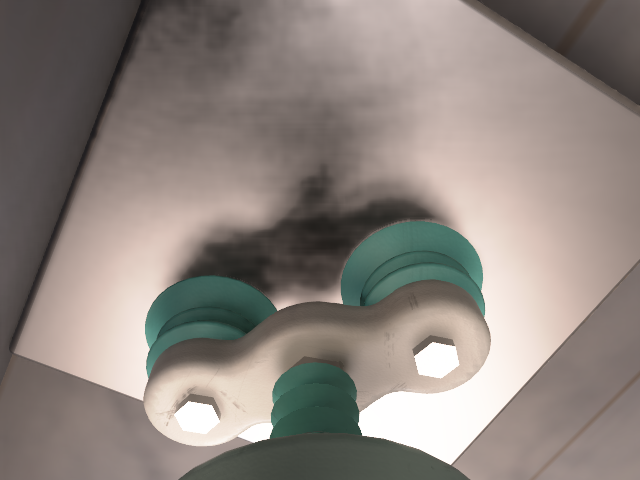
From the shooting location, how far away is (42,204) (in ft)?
0.337

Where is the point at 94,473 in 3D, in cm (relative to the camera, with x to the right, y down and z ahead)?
(-7.0, 7.3, 17.7)

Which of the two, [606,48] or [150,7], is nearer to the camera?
[150,7]

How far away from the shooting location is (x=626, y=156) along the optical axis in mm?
117

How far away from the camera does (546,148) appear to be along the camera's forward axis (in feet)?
0.381

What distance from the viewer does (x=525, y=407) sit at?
170 millimetres

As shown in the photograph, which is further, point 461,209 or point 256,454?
point 461,209

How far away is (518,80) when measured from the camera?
4.31 inches

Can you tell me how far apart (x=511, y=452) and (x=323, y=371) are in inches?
4.14

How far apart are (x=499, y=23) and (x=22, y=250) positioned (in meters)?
0.097

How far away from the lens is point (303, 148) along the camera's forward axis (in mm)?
115

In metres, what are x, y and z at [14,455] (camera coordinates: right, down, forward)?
(-0.093, 0.066, 0.173)

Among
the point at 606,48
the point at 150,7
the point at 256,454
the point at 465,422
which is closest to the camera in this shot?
the point at 256,454

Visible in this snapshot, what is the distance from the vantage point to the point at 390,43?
10.6 centimetres

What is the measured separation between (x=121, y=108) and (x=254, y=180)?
29 millimetres

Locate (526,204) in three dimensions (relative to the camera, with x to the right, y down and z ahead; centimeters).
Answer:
(4.4, -0.8, 12.2)

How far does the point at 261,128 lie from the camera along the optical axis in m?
0.113

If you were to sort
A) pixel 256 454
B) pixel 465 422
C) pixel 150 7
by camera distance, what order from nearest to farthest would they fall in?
1. pixel 256 454
2. pixel 150 7
3. pixel 465 422

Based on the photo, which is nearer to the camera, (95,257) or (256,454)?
(256,454)

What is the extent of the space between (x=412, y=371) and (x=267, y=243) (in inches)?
1.62

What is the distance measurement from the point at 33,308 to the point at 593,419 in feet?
0.526

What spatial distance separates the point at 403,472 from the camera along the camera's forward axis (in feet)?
0.206
